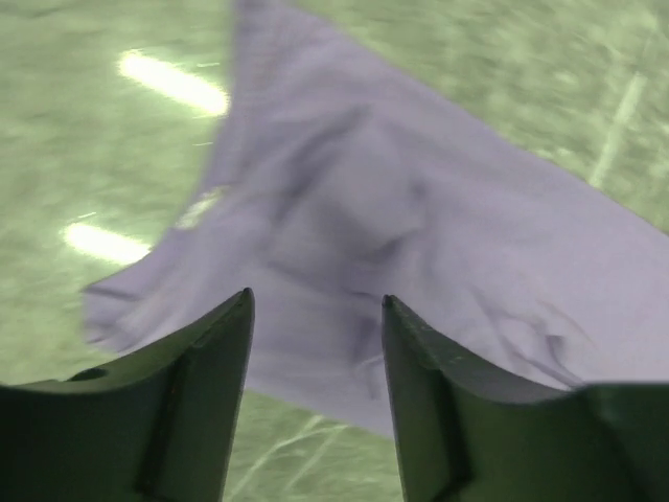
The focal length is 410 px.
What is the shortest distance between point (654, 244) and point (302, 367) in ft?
0.877

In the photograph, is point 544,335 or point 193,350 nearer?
point 193,350

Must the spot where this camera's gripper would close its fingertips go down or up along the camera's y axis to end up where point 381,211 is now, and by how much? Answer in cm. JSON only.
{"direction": "up", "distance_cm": 4.3}

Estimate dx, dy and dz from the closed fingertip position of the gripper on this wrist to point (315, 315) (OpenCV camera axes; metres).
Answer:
(-0.005, 0.021, 0.106)

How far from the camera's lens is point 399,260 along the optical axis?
0.256 m

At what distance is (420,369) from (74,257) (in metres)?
0.211

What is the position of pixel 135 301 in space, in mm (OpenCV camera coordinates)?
(-113, 27, 233)

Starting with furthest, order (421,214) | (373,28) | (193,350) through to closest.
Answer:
(421,214) > (373,28) > (193,350)

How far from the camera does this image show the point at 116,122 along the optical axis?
20.8cm

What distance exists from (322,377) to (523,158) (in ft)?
0.621

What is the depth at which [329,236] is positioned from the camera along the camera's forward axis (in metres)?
0.245

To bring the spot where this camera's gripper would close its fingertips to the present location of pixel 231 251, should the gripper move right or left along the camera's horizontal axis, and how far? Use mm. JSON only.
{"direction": "left", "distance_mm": 52}

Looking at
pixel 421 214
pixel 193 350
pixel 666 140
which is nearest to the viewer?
pixel 193 350

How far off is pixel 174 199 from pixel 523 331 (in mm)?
245

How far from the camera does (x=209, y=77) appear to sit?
0.691ft

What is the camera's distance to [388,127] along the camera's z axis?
0.235m

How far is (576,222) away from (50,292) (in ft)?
1.076

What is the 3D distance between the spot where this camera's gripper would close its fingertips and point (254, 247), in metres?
0.099

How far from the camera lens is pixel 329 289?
25.2cm

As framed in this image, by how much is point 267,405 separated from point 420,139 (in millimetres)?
193

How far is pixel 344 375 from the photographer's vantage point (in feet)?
0.878

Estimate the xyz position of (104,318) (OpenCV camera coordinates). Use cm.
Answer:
(-13.1, 3.7, 23.2)

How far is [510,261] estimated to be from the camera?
27.2 centimetres

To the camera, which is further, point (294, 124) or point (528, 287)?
point (528, 287)

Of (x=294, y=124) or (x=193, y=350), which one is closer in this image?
(x=193, y=350)

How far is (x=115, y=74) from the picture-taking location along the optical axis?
0.662 feet

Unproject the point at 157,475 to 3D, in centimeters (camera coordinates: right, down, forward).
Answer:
(-3.0, 3.8, 6.9)
